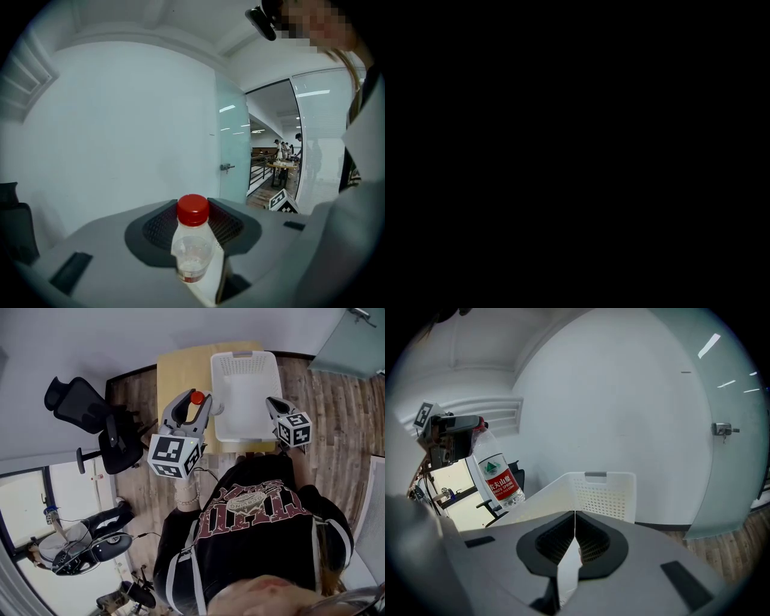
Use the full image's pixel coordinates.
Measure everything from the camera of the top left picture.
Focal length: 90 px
Where along the depth axis is point (144, 136), counting from the camera?
Answer: Estimated at 28.2 inches.
the depth at point (256, 93)?
Answer: Point (256, 93) sits about 82.4 inches away.
What is the distance between the camera and point (137, 153)?
Answer: Roughly 27.4 inches from the viewpoint.
what depth is point (239, 77) at
Answer: Depth: 57.9 inches.
Okay, point (132, 104) versus point (256, 80): which one's closer to the camera?
Answer: Pretty sure it's point (132, 104).
What is the depth value of point (193, 180)?
Answer: 39.1 inches, roughly.
Distance of point (256, 80) relative to point (256, 93)?
Answer: 47.3 inches or so.
